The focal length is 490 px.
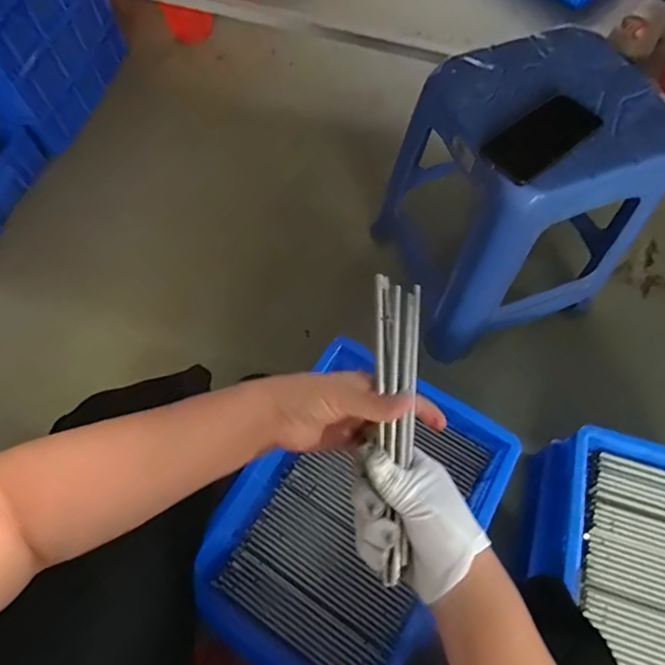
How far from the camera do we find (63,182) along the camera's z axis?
1.384 metres

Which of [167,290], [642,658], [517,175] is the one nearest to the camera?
[517,175]

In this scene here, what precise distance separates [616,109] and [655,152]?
0.273ft

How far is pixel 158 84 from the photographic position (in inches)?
53.56

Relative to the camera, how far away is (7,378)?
4.416 feet

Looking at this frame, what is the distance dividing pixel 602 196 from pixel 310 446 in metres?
0.514

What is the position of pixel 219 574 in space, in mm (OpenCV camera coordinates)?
(-161, 343, 718)

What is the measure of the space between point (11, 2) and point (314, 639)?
1284 millimetres

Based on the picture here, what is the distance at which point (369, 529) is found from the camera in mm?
368

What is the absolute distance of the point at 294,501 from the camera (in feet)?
2.449

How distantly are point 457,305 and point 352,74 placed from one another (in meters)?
0.770

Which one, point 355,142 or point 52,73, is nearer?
point 52,73

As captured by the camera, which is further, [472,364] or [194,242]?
[194,242]

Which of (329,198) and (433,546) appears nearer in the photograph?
(433,546)

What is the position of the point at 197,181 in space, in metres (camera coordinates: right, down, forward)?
(-0.393, -0.440, 1.410)

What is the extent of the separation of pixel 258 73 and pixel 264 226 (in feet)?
1.352

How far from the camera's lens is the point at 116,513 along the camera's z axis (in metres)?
0.373

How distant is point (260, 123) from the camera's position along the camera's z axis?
1.336m

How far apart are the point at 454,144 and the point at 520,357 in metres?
0.423

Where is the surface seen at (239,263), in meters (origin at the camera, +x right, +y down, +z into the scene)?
(-0.281, -0.209, 1.472)

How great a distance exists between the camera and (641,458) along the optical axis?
0.706 metres

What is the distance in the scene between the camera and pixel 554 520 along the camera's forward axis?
27.73 inches

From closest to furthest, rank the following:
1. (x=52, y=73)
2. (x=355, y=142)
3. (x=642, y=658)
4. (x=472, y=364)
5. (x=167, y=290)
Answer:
(x=642, y=658), (x=472, y=364), (x=52, y=73), (x=355, y=142), (x=167, y=290)
